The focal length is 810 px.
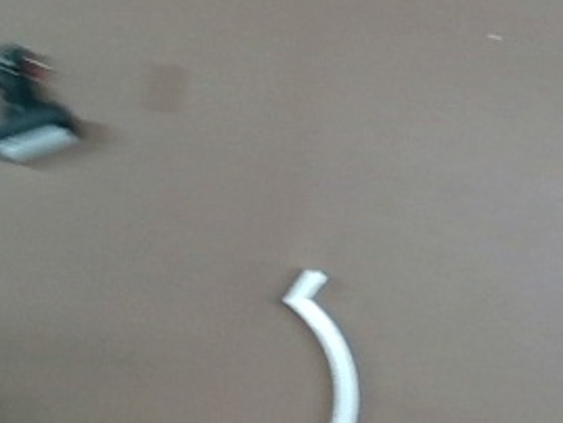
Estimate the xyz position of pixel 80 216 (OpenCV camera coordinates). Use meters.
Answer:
(-0.125, 0.005, 0.536)

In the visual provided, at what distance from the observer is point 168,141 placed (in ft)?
1.765

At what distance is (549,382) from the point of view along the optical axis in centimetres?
52.7

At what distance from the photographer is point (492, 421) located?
0.526 m

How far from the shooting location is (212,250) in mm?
534

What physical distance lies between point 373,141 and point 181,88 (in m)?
0.126

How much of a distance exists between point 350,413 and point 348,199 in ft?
0.457

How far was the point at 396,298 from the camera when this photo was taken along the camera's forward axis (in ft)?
1.743

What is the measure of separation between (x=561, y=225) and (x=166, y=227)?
0.856ft

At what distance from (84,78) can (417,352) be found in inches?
10.76

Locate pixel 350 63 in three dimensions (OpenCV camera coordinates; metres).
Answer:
(0.046, -0.094, 0.540)

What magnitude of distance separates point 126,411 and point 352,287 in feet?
0.547

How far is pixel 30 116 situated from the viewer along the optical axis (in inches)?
20.23

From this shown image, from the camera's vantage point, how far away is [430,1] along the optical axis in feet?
1.777

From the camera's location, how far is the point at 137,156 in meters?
0.538

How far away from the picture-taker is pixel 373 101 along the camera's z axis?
21.20 inches

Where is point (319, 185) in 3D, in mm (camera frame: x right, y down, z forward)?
(25, -16, 536)

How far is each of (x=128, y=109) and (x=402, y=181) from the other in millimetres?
179
